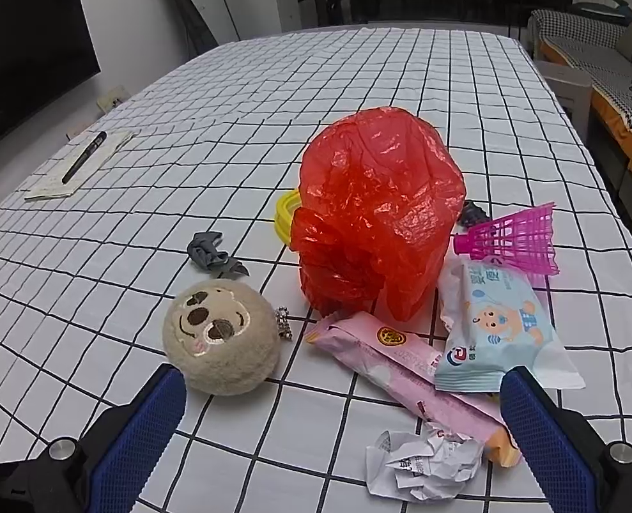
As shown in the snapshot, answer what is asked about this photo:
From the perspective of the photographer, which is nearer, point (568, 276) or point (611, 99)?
point (568, 276)

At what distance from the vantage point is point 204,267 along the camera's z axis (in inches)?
11.39

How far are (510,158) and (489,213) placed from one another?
102mm

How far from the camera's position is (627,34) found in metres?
1.668

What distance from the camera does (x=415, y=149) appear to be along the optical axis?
0.186 metres

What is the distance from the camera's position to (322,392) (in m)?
0.207

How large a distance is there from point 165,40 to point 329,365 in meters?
2.238

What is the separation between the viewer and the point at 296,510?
16.0cm

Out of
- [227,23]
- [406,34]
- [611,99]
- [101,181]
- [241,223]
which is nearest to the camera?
[241,223]

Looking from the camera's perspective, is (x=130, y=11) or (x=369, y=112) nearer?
(x=369, y=112)

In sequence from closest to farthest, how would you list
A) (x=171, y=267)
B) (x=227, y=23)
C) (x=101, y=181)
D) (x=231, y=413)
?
(x=231, y=413) → (x=171, y=267) → (x=101, y=181) → (x=227, y=23)

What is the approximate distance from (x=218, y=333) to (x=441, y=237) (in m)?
0.119

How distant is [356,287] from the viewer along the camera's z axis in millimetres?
205

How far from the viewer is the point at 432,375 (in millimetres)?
179

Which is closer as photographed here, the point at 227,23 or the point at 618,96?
the point at 618,96

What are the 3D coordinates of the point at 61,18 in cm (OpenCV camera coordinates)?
(-103.5, -93.9, 109.9)

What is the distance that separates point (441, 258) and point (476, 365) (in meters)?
0.052

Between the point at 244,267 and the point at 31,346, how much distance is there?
20.1cm

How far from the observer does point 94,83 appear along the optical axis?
144.1cm

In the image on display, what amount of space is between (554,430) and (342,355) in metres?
0.146

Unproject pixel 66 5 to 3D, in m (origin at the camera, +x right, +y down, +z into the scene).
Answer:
(-1.030, -1.002, 1.097)

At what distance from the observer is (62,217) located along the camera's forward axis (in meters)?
0.409

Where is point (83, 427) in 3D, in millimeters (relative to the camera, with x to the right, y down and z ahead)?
(-152, 109, 203)
